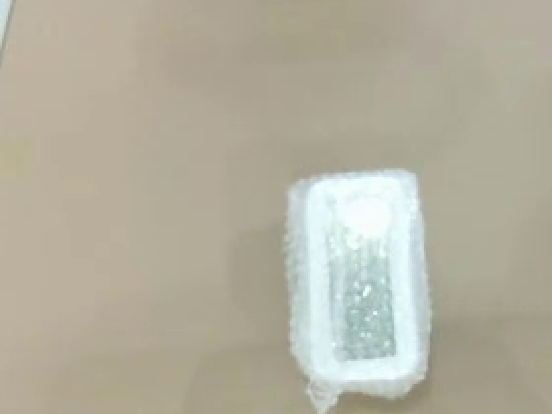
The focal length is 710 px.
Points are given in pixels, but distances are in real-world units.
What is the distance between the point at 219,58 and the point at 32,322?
276mm

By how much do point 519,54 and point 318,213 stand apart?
0.865 feet

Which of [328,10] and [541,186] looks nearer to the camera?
[541,186]

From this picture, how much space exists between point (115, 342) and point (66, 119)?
0.212 m

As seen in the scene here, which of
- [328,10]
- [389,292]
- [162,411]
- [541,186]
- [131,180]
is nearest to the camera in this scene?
[389,292]

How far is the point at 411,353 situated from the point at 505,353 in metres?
0.092

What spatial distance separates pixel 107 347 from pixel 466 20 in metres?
0.418

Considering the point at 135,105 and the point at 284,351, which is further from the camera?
the point at 135,105

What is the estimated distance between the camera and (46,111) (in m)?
0.627

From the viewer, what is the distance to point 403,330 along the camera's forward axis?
17.59 inches

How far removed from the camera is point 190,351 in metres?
0.514

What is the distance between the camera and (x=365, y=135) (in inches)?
22.83

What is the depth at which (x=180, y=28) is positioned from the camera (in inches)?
25.72

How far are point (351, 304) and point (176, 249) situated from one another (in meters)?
0.161

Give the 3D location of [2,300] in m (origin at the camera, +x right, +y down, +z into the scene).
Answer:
(-0.221, 0.072, 0.549)

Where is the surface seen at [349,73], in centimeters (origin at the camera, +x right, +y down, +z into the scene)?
(6.2, -11.5, 61.0)

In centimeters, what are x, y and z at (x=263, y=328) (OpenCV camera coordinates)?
(-1.0, 8.7, 51.6)

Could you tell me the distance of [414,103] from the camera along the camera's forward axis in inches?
23.22

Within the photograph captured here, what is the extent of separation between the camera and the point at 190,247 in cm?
55.1

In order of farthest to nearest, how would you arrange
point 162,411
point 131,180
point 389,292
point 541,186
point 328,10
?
point 328,10
point 131,180
point 541,186
point 162,411
point 389,292

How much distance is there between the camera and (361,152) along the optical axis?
0.573m

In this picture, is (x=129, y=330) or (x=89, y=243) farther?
(x=89, y=243)

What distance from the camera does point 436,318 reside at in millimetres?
505
